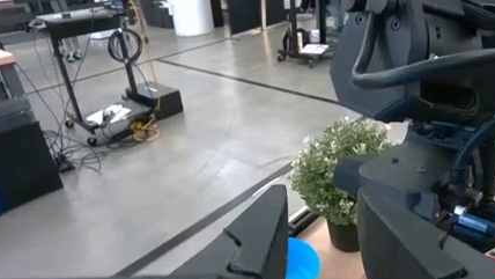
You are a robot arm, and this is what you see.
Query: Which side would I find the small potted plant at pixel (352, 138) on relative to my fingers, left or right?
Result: right
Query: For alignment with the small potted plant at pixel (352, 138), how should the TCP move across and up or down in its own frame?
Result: right 7.5 centimeters; down 13.2 centimeters
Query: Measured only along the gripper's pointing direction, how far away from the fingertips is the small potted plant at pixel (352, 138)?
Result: around 41.7 centimeters
